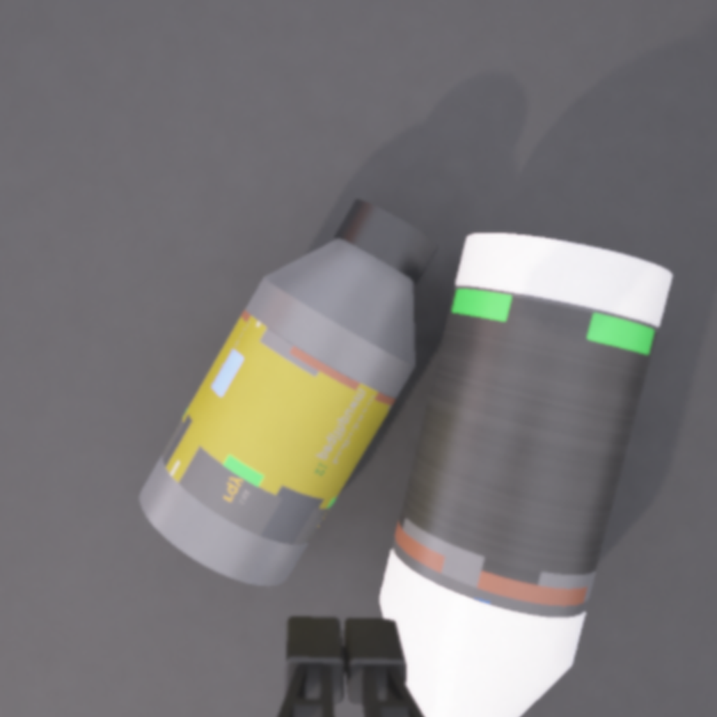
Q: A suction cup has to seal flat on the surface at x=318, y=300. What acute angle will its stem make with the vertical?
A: 34 degrees
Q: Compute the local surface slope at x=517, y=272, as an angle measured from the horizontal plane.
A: 32 degrees
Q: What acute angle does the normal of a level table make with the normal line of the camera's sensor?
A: 4 degrees
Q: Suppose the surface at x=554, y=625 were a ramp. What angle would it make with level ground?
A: 35 degrees
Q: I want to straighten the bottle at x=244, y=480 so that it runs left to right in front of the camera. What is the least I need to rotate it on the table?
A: 59 degrees
